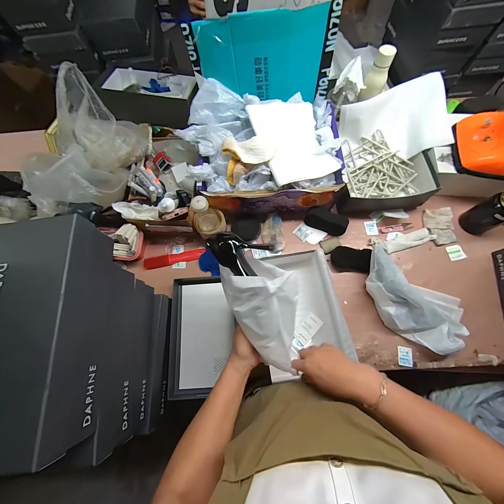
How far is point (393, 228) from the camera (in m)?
0.696
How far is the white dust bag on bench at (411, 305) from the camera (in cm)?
59.0
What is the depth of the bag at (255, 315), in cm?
38.6
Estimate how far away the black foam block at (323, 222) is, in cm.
68.2
